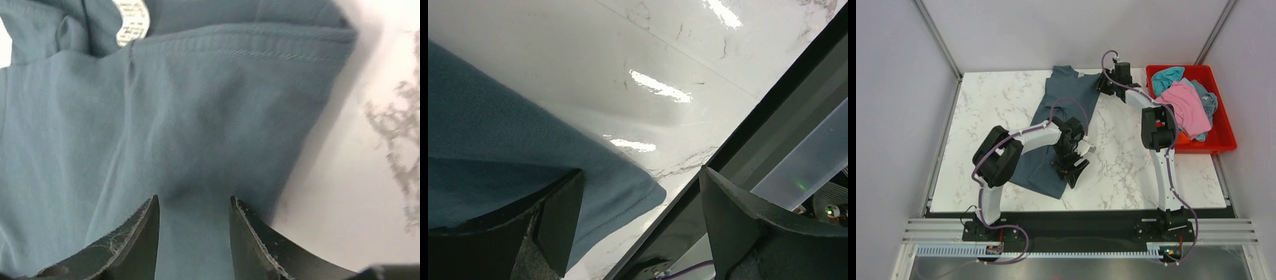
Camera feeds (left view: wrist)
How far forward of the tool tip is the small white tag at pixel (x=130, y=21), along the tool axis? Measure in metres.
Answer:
0.100 m
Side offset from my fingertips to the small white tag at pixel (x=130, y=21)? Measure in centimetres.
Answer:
left 3.5 cm
